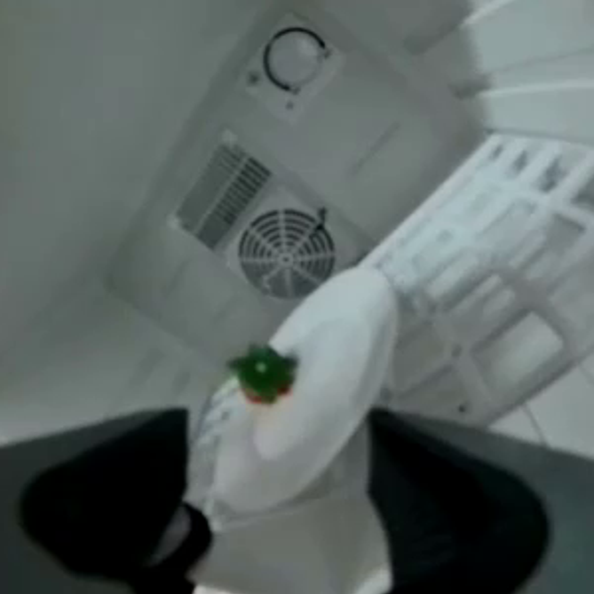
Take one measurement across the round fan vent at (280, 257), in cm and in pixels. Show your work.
Real span ≈ 8.3 cm
Edges: (253, 285), (322, 216)
Span in pixels = sqrt((322 - 253)^2 + (285 - 216)^2) = 98 px
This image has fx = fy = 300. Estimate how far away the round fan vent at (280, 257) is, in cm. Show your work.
Depth = focal length * real span / span in pixels = 300 * 8.3 / 98 = 25.4 cm
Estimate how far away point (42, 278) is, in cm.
18.1
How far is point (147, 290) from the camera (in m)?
0.29
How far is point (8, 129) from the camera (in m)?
0.08
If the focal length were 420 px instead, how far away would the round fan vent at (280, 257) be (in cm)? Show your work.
Depth = focal length * real span / span in pixels = 420 * 8.3 / 98 = 35.6 cm
